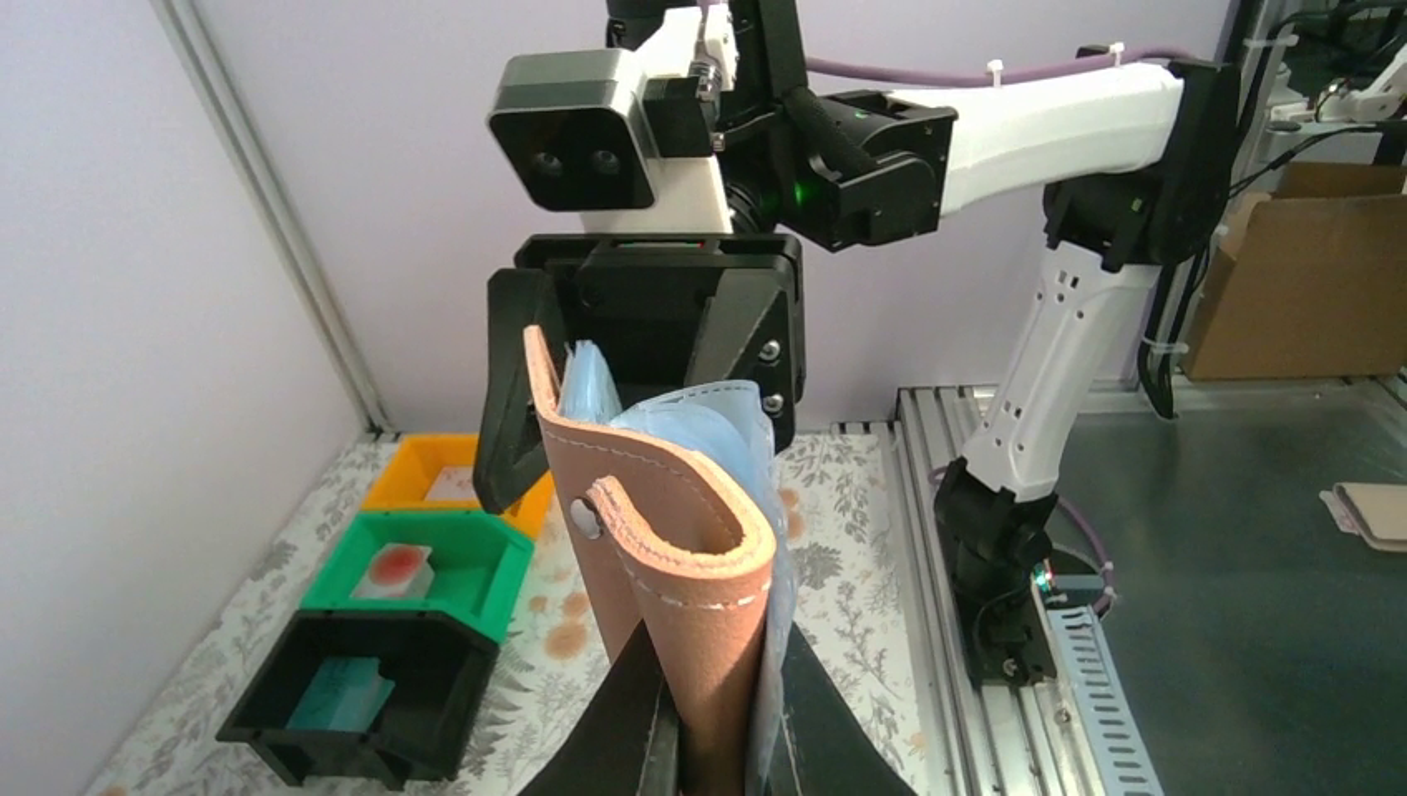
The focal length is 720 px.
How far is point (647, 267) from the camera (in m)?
0.226
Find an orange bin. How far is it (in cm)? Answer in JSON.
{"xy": [422, 485], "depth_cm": 81.6}
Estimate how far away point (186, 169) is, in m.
0.720
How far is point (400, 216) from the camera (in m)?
0.838
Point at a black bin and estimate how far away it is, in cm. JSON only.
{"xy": [437, 655], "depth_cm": 64.6}
